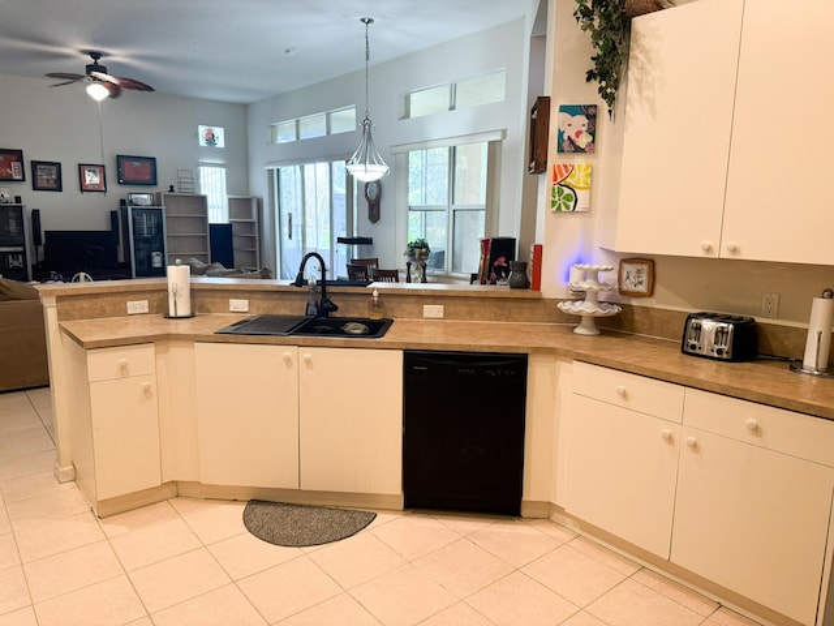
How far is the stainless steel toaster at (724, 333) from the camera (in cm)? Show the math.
Edge pixels: (682, 332), (758, 341)
Physical size ≈ 32.5 cm
Apparent size = √((758 − 682)² + (341 − 332)²) = 77 px
Focal length ≈ 560 px
Depth = focal length × physical size ÷ apparent size = 560 × 32.5 ÷ 77 = 236.4 cm
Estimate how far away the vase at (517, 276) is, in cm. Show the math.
Edge pixels: (519, 260), (519, 289)
Physical size ≈ 16.7 cm
Apparent size = 289 − 260 = 29 px
Depth = focal length × physical size ÷ apparent size = 560 × 16.7 ÷ 29 = 322.5 cm
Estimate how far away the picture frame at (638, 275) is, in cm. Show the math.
Edge pixels: (636, 257), (636, 297)
Physical size ≈ 20.5 cm
Apparent size = 297 − 257 = 40 px
Depth = focal length × physical size ÷ apparent size = 560 × 20.5 ÷ 40 = 287.0 cm
